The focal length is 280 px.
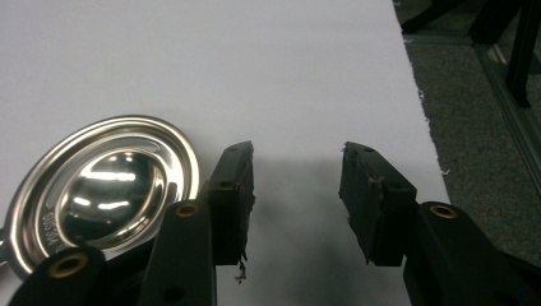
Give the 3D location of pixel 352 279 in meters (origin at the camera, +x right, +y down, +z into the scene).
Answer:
(0.032, 0.050, 0.108)

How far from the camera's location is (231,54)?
178mm

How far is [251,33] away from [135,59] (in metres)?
0.078

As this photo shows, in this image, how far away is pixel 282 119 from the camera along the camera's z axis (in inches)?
5.89

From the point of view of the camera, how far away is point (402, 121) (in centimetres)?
14.6

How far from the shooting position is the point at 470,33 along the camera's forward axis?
1.100m

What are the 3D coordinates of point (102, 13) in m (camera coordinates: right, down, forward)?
(-0.126, -0.105, 0.208)

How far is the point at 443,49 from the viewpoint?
109.4 cm

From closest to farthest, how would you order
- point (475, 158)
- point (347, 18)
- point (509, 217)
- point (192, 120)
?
point (192, 120) < point (347, 18) < point (509, 217) < point (475, 158)

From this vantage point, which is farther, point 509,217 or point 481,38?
point 481,38

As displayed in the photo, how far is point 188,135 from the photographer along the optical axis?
14.5 centimetres

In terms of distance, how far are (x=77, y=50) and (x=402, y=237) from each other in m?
0.219

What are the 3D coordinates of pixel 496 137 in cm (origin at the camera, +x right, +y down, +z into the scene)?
(71.9, -4.9, 87.1)

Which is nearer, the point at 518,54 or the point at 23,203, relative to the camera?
the point at 23,203

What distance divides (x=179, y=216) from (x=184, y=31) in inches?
6.48

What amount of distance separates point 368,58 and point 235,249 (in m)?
0.147

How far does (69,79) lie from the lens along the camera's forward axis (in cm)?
16.9

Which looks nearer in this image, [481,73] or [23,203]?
[23,203]

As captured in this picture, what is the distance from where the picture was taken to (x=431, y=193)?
0.412 feet

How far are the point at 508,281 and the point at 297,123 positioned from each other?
0.110m

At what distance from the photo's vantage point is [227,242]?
76 millimetres

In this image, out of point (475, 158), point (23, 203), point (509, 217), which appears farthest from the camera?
point (475, 158)

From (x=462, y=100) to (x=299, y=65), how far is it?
102.4 centimetres
